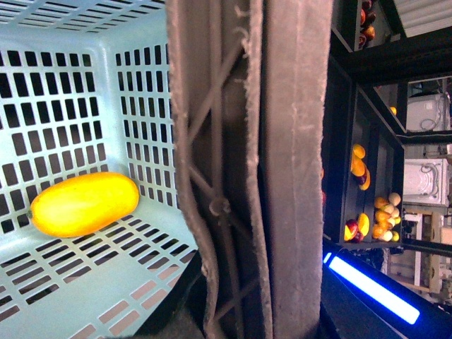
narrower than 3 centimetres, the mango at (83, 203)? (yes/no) No
